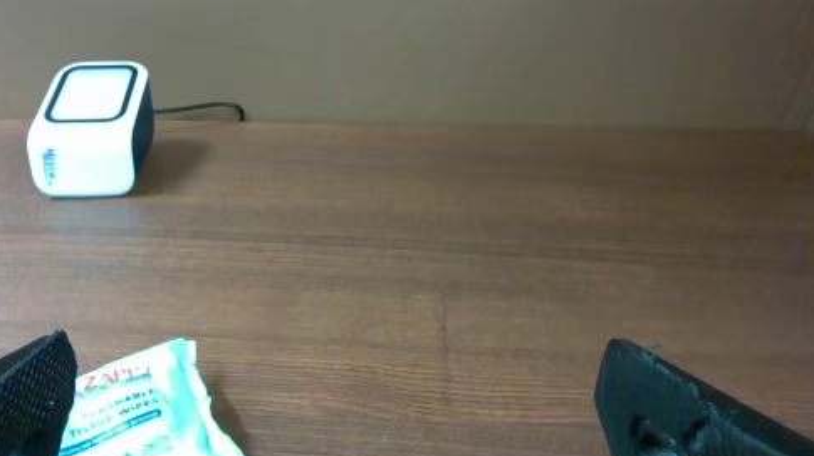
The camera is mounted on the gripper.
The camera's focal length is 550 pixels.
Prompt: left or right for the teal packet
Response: left

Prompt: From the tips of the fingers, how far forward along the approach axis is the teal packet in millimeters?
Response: approx. 102mm

